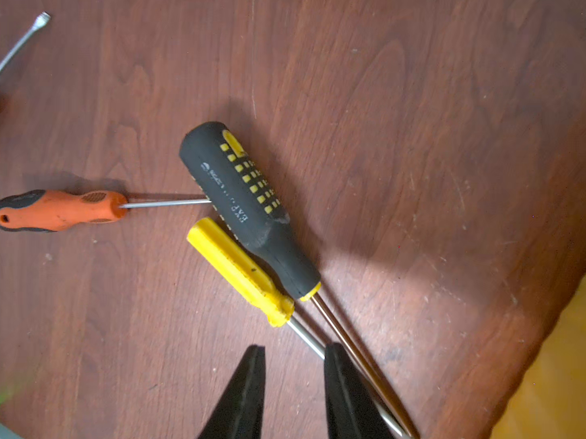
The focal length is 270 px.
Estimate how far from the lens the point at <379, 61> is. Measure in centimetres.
12.2cm
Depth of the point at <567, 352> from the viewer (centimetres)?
10.4cm
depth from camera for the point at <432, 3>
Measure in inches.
4.5in
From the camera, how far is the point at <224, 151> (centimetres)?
12.2cm
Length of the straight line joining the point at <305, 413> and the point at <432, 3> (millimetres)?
210mm
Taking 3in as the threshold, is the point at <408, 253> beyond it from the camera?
yes
